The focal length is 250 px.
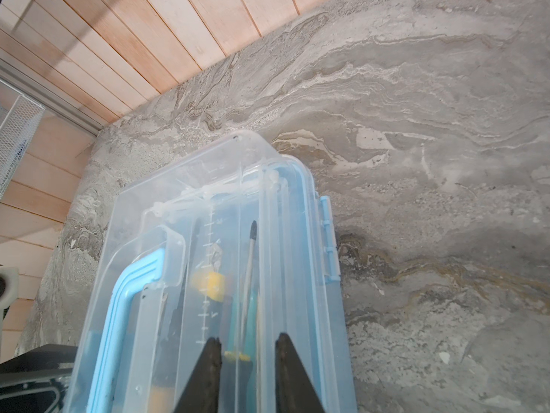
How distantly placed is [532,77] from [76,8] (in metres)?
0.62

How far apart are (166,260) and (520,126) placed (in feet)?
0.81

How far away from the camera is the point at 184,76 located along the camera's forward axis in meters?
0.52

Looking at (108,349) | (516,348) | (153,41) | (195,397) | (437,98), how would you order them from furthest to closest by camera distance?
(153,41) → (437,98) → (516,348) → (108,349) → (195,397)

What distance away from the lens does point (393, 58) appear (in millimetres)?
264

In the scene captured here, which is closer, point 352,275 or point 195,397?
point 195,397

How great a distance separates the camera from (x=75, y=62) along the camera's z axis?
504mm

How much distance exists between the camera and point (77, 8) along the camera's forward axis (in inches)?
15.99

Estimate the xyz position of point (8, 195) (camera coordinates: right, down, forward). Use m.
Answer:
(-0.630, -0.025, 0.515)

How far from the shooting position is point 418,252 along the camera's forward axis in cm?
19.4

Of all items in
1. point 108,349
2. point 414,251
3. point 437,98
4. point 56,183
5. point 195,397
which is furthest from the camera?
point 56,183

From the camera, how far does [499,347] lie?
0.16 meters

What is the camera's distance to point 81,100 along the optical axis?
60.3cm

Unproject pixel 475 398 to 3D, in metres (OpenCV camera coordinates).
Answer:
(0.111, 0.100, 0.156)

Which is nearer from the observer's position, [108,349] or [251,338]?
[251,338]

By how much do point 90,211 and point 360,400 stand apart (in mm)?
566

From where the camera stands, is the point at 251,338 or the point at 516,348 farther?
the point at 516,348

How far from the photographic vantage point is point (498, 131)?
0.655ft

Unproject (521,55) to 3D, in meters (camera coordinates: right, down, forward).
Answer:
(0.178, -0.103, 0.211)

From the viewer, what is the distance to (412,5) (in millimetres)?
275

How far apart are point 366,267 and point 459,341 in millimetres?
65

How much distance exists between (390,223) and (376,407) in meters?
0.12

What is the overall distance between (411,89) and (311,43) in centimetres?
15.2
